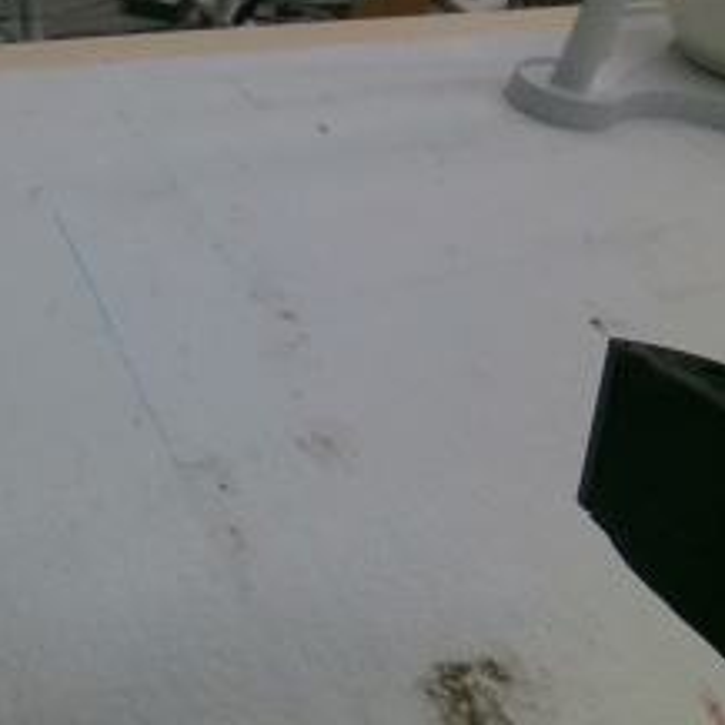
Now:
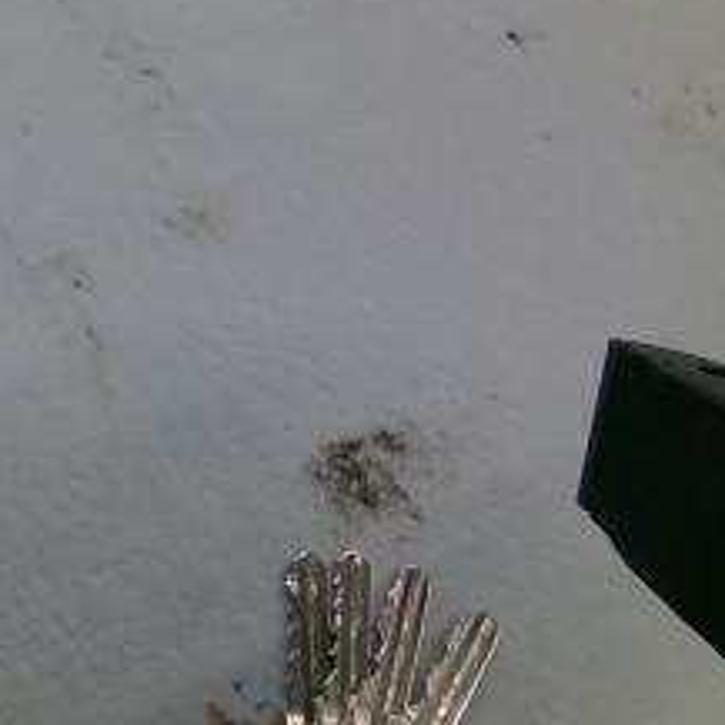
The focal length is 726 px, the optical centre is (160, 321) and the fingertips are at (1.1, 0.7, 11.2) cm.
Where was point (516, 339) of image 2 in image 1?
[610, 592]
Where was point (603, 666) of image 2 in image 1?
out of view
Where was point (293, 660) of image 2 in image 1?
out of view
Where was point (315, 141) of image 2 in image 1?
[427, 391]
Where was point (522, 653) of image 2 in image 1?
out of view
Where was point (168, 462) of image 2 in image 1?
[296, 657]
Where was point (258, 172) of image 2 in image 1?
[378, 411]
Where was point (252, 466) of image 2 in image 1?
[370, 673]
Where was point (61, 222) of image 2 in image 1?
[211, 431]
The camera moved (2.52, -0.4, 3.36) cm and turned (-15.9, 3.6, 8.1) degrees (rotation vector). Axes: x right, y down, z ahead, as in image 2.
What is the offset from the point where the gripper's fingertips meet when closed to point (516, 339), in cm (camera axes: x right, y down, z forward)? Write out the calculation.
Same point in image 1: (610, 592)
Lens distortion: small, but the shift is too small to rely on once the turn is undone
Depth by eye ≈ 16.3 cm
Right of the camera = (x - centre x) × depth / focal length = (516 - 160) × 16.3 / 726 = 8.0 cm
Down from the camera = (y - centre y) × depth / focal length = (339 - 321) × 16.3 / 726 = 0.4 cm
From the fingertips = (right, down, depth) - fingertips = (8.0, 0.4, 16.3) - (1.1, 0.7, 11.2) = (6.9, -0.3, 5.1) cm
Would the fingertips close on that exact spot? no
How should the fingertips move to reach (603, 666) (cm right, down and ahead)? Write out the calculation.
Same point in image 1: out of view, so can't triangulate
Depth by eye ≈ 12.8 cm
Right of the camera = (x - centre x) × depth / focal length = (603 - 160) × 12.8 / 726 = 7.8 cm
Down from the camera = (y - centre y) × depth / focal length = (666 - 321) × 12.8 / 726 = 6.1 cm
From the fingertips = (right, down, depth) - fingertips = (7.8, 6.1, 12.8) - (1.1, 0.7, 11.2) = (6.7, 5.4, 1.6) cm
Would the fingertips close on that exact spot? no
